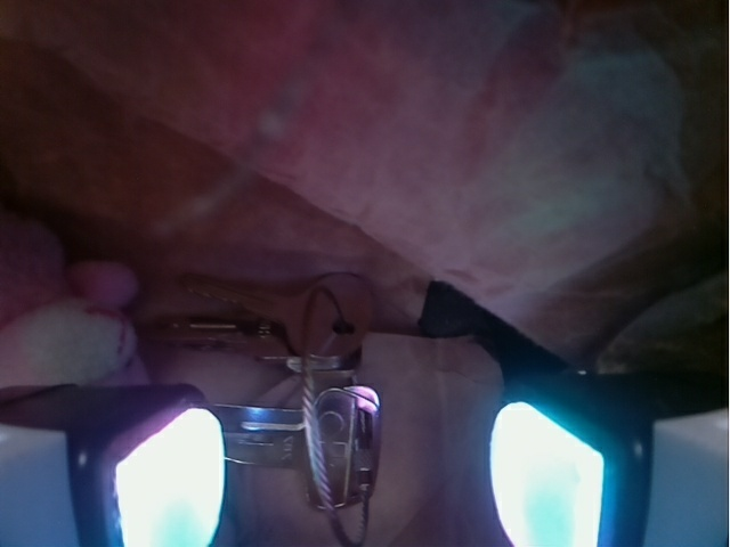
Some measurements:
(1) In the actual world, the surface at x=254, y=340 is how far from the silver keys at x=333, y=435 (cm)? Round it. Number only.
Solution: 3
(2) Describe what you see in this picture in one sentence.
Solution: Between two brightly glowing gripper fingers, a bunch of metal keys on a wire loop lies against crumpled brown paper in dim light, with a soft pink and whitish item at the left.
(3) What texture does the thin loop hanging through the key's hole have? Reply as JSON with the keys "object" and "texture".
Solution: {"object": "thin loop", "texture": "twisted, like a braided cable"}
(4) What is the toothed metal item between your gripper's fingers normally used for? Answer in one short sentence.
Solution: It is a key, normally used to open and close locks.
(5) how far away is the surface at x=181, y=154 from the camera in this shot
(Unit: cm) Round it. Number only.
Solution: 9
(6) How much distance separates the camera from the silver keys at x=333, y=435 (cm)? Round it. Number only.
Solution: 9
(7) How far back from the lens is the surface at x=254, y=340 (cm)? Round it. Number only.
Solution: 9
